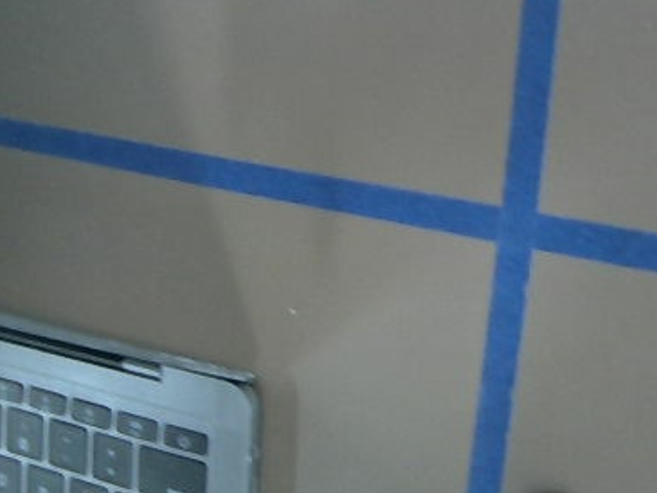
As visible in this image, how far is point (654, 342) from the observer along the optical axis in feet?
0.682

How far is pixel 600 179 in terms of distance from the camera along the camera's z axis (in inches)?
8.16

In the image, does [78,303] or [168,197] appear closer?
[168,197]

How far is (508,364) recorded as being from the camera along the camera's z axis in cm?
22.7

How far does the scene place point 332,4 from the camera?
0.771 feet

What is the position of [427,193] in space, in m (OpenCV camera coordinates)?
(0.028, -0.015, 0.230)

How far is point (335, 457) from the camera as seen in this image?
0.258m

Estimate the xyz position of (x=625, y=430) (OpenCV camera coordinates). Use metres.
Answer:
(0.078, 0.049, 0.215)

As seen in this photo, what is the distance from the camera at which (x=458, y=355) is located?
0.768 feet

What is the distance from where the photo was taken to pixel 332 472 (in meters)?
0.260

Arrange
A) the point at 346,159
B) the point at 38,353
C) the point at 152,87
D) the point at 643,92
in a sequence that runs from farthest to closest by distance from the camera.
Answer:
the point at 38,353, the point at 152,87, the point at 346,159, the point at 643,92

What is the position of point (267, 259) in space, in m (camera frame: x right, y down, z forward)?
(-0.018, 0.004, 0.259)

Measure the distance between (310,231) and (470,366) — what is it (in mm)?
62

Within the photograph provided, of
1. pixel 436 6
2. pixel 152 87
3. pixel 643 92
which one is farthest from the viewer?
pixel 152 87

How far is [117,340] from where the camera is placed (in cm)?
29.1

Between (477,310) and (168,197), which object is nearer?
(477,310)

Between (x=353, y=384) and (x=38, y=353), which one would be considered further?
(x=38, y=353)

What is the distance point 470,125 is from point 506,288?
4.6 centimetres

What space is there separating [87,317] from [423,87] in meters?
0.145

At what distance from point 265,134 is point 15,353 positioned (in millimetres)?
121

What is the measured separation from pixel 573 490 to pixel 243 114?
14.4 cm

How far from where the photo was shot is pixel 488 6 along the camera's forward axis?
0.701 ft

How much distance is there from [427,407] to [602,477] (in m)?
0.052
